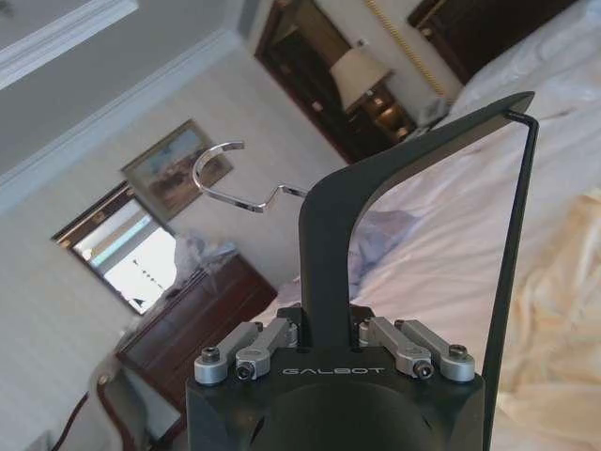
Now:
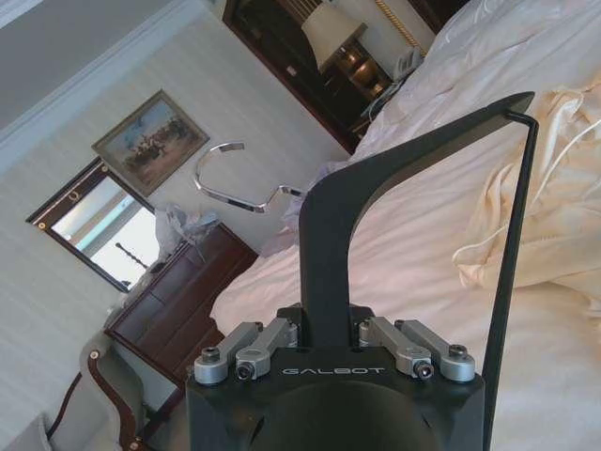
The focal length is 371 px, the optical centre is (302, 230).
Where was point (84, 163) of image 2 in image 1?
[111, 185]
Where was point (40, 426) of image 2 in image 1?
[44, 444]
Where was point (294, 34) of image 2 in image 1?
[322, 74]
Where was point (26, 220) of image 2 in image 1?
[51, 237]
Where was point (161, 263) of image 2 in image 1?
[176, 289]
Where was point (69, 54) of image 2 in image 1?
[108, 83]
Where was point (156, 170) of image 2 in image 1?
[179, 196]
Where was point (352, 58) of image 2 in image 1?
[378, 102]
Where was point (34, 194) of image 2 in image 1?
[61, 212]
